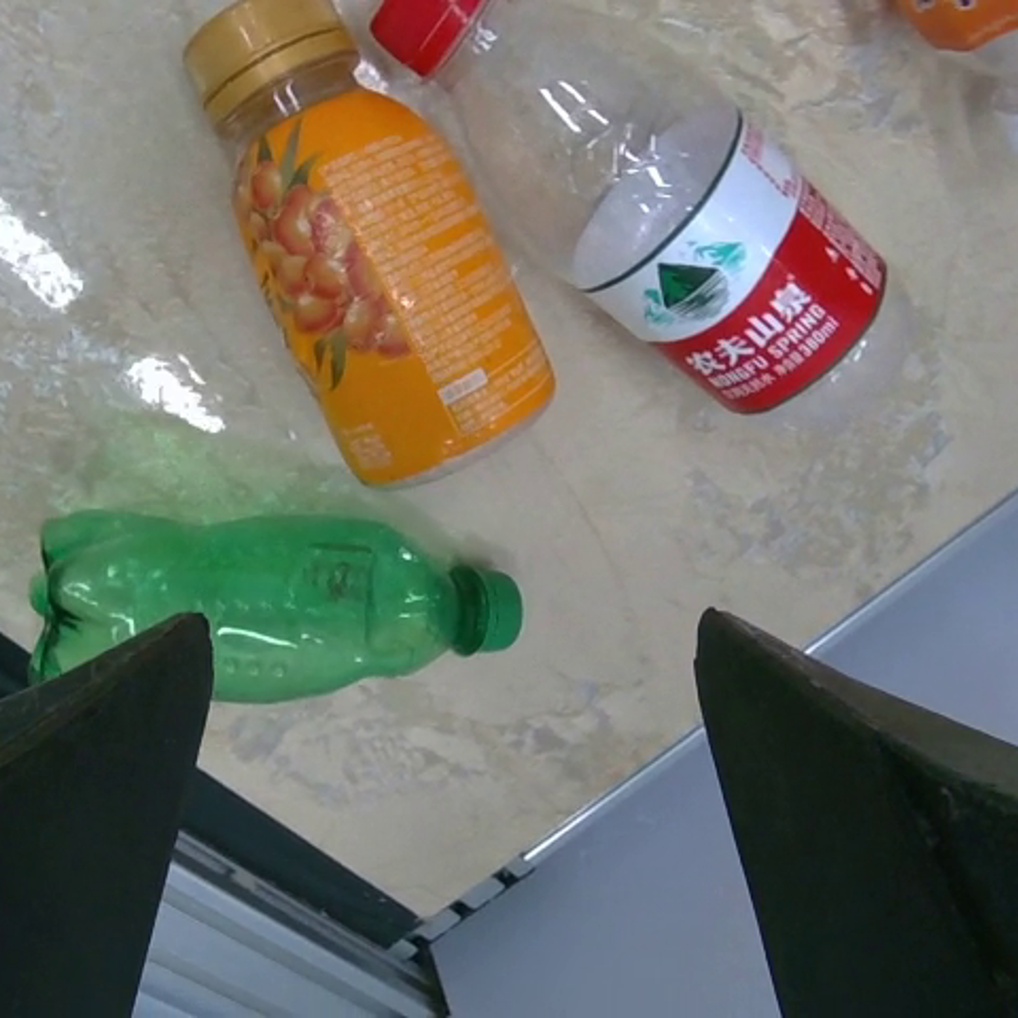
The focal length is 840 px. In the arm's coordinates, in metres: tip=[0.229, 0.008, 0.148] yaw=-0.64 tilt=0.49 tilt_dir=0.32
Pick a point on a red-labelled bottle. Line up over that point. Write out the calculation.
Red-labelled bottle: pixel (711, 234)
Going straight down, the gripper lands at: (366, 459)
Error right in the picture ≈ 0.092 m
Error up in the picture ≈ 0.052 m
Picture right, in the arm's axes = (cos(yaw), sin(yaw)) = (cos(-0.64), sin(-0.64)) = (0.802, -0.597)
Picture up, in the arm's axes = (-sin(yaw), cos(yaw)) = (0.597, 0.802)
Move = error right * picture right + error up * picture up = 0.092 * (0.802, -0.597) + 0.052 * (0.597, 0.802) = (0.105, -0.013) m
New position = tip + move = (0.229, 0.008) + (0.105, -0.013) = (0.334, -0.005) m
Length of the move = sqrt(0.105^2 + (-0.013)^2) = 0.106 m
Lined up already (within 0.02 m)? 0.106 >= 0.02, so no
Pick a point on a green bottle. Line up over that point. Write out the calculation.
Green bottle: pixel (253, 607)
Going straight down, the gripper lands at: (366, 459)
Error right in the picture ≈ -0.033 m
Error up in the picture ≈ -0.048 m
Picture right, in the arm's axes = (cos(yaw), sin(yaw)) = (cos(-0.64), sin(-0.64)) = (0.802, -0.597)
Picture up, in the arm's axes = (-sin(yaw), cos(yaw)) = (0.597, 0.802)
Move = error right * picture right + error up * picture up = -0.033 * (0.802, -0.597) + (-0.048) * (0.597, 0.802) = (-0.055, -0.019) m
New position = tip + move = (0.229, 0.008) + (-0.055, -0.019) = (0.174, -0.011) m
Length of the move = sqrt((-0.055)^2 + (-0.019)^2) = 0.058 m
Lined up already (within 0.02 m)? 0.058 >= 0.02, so no
